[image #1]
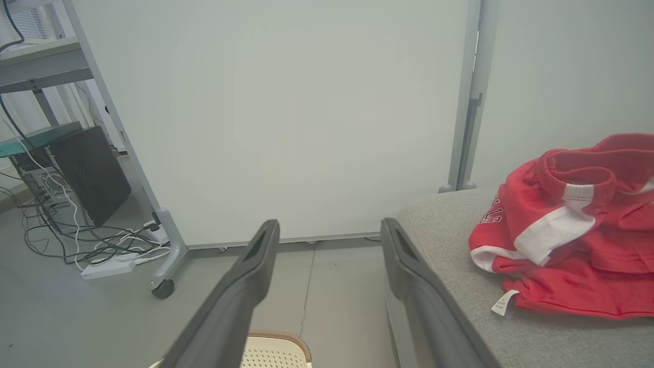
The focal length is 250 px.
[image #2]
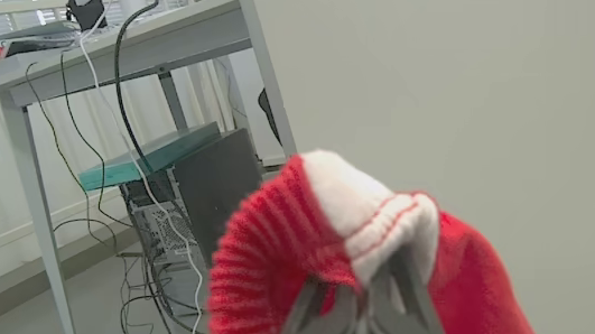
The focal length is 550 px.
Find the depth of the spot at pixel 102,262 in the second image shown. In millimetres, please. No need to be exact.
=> 2513
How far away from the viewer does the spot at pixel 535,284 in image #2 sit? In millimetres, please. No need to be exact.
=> 698
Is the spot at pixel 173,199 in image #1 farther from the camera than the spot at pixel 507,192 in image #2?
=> Yep
